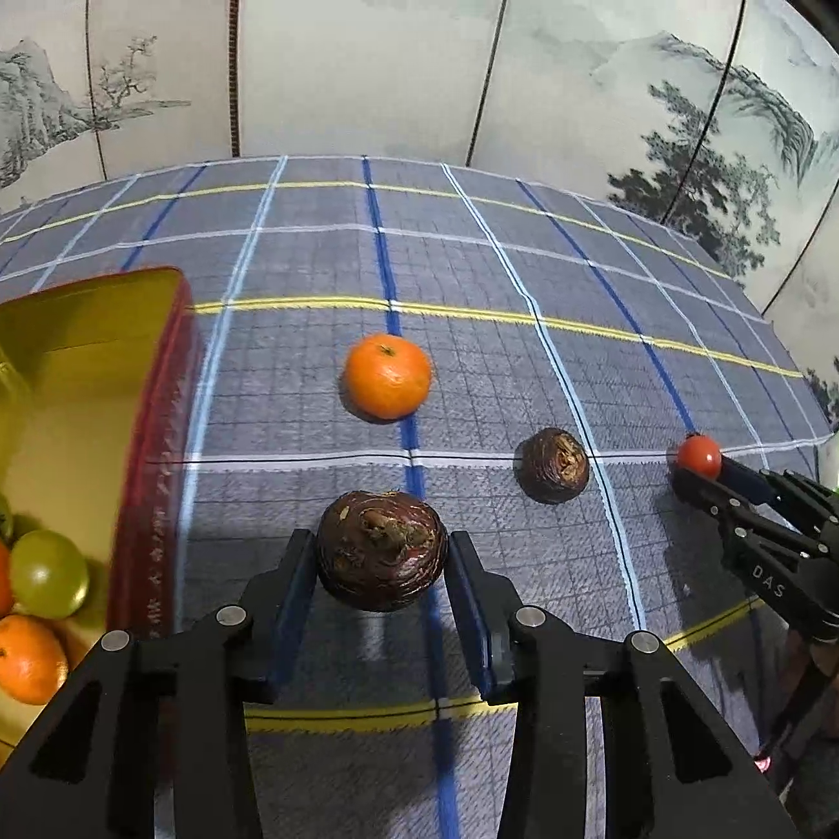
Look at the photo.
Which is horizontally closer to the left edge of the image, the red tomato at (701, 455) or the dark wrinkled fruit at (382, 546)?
the dark wrinkled fruit
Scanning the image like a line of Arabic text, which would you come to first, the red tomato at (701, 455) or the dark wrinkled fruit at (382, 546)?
the red tomato
